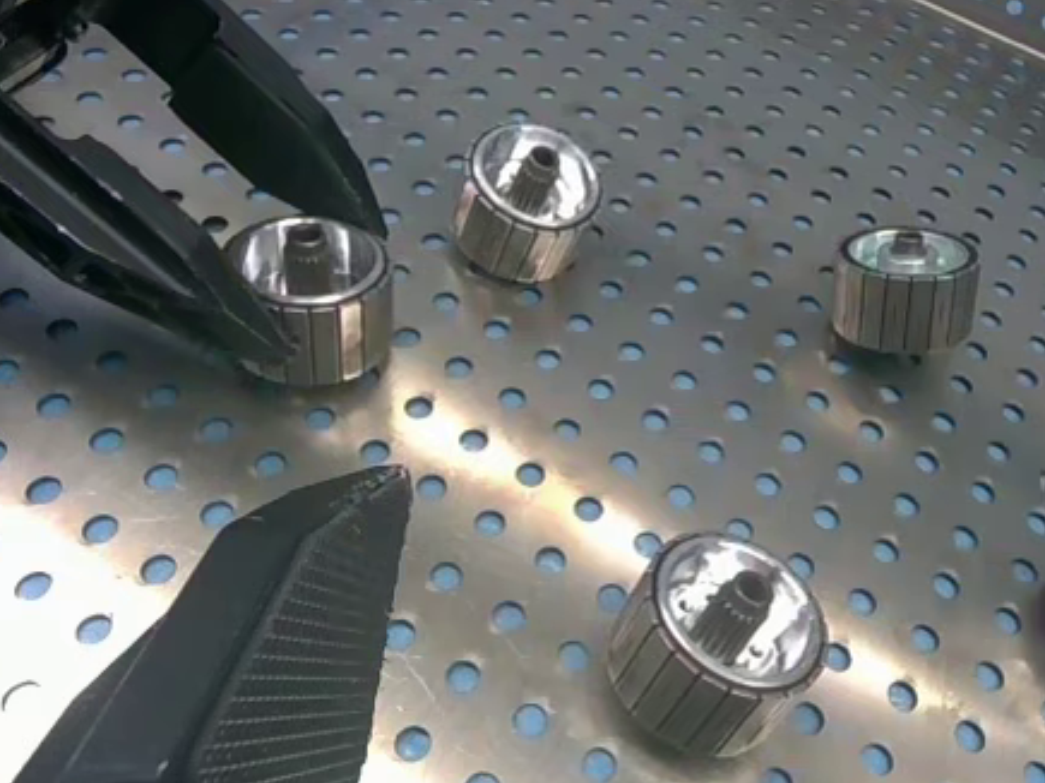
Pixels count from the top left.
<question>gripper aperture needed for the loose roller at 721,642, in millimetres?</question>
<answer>42</answer>
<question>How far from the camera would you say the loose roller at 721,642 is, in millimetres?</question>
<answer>172</answer>
